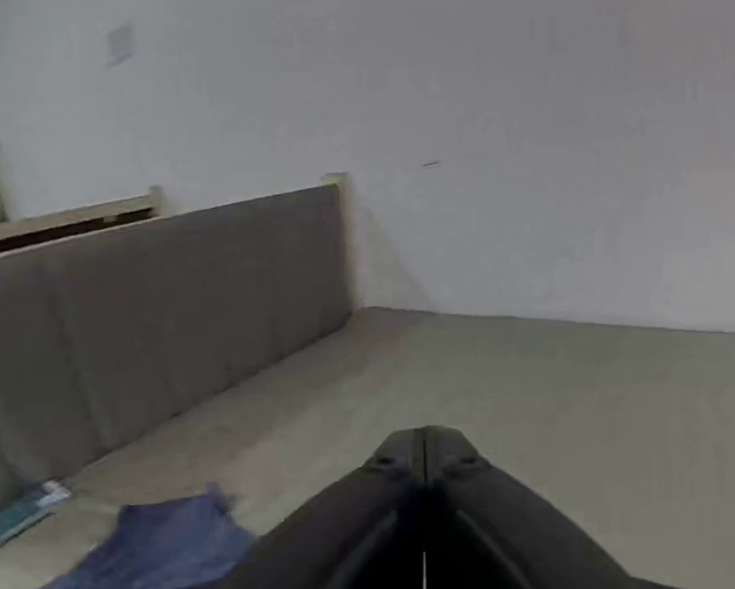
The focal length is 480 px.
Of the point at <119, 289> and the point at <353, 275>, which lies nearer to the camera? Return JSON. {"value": "point at <119, 289>"}
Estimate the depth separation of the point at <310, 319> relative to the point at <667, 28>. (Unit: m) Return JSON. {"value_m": 0.407}
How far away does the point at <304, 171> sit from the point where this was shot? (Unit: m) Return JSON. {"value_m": 1.391}
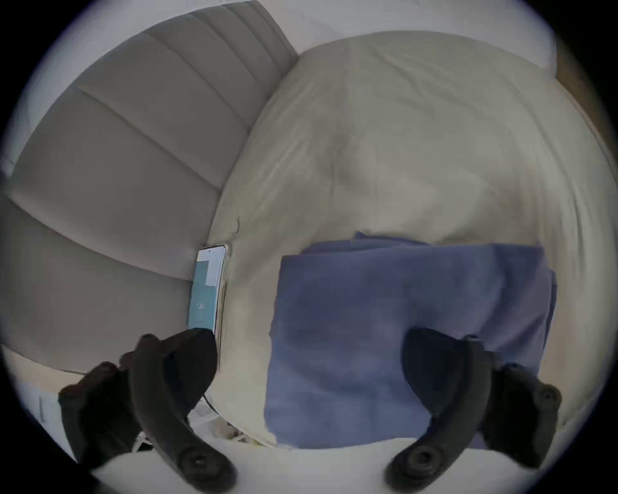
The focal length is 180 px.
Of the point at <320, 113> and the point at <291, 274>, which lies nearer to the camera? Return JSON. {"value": "point at <291, 274>"}
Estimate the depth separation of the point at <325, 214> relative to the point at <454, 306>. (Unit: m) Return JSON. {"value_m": 0.078}
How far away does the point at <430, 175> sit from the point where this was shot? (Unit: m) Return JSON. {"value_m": 0.135}
